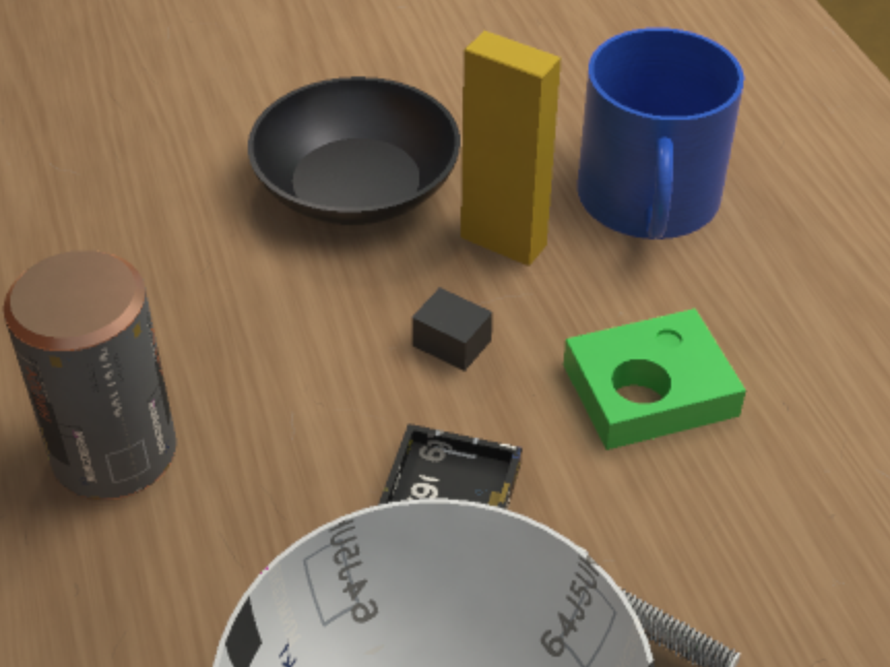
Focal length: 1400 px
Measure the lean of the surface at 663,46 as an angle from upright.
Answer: About 0 deg
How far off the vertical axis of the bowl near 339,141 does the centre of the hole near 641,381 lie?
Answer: About 24.9cm
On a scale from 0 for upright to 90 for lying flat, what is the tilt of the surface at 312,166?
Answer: About 89 deg
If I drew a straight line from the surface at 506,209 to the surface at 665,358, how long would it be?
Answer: About 13.4cm
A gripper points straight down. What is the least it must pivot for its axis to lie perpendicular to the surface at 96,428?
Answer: About 90 deg
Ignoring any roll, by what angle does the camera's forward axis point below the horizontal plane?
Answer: About 47 deg
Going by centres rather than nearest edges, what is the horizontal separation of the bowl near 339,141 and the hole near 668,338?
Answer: About 23.9cm
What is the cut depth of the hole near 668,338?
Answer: About 0.3cm
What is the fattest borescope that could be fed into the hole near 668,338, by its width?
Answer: About 1.5cm
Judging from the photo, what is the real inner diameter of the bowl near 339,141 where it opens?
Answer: About 12.7cm
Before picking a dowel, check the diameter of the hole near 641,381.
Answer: About 3.2cm
